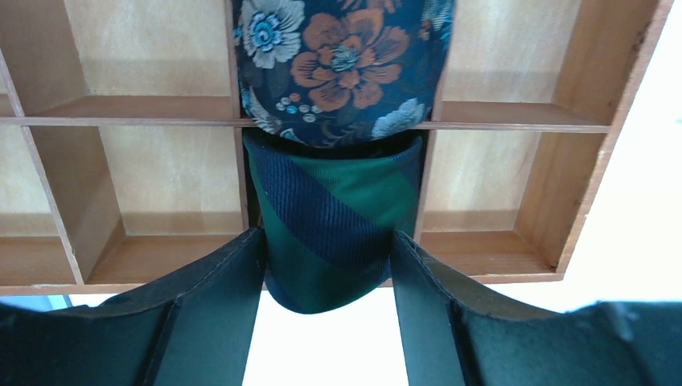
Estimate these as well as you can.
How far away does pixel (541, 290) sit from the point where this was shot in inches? 10.3 inches.
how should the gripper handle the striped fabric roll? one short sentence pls Grip it gently from both sides so the roll keeps its shape and doesn't unravel.
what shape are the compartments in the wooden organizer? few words Rectangular, open-topped
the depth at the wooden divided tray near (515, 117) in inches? 6.4 inches.
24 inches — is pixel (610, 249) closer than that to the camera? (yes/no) Yes.
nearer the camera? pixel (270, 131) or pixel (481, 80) Pixel (270, 131).
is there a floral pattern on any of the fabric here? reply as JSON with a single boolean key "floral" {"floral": true}
